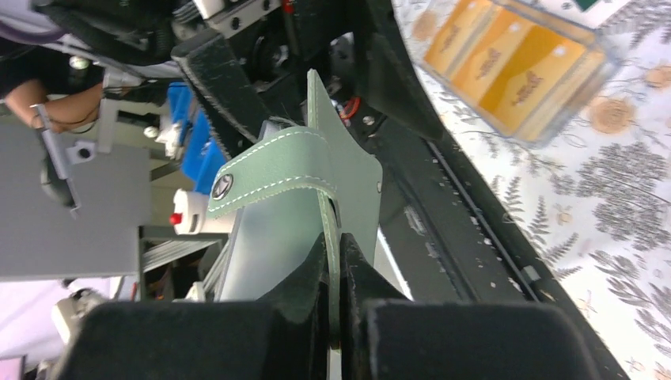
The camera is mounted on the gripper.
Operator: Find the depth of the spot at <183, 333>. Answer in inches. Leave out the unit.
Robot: 1.3
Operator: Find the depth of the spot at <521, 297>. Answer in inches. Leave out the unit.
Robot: 12.7
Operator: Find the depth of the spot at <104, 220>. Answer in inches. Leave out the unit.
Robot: 81.5
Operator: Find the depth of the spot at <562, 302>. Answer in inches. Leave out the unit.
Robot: 11.7
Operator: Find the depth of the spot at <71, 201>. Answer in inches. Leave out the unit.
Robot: 22.6
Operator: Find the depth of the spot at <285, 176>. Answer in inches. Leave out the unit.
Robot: 4.3
